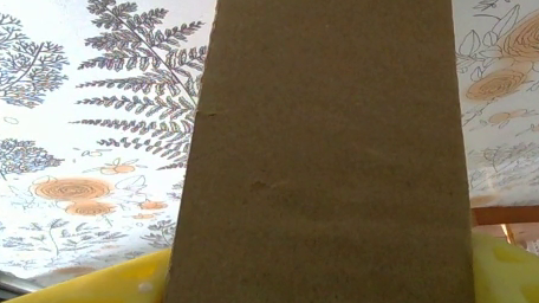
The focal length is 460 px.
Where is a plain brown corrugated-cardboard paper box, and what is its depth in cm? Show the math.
Location: (323, 251)
Edges: (190, 151), (462, 151)
Apparent size = 462 − 190 = 272 px
Actual size ≈ 5.0 cm
Depth = focal length × actual size / apparent size = 460 × 5.0 / 272 = 8.5 cm
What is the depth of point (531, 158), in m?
0.327
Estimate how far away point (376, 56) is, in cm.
9.2
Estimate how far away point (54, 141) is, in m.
0.200
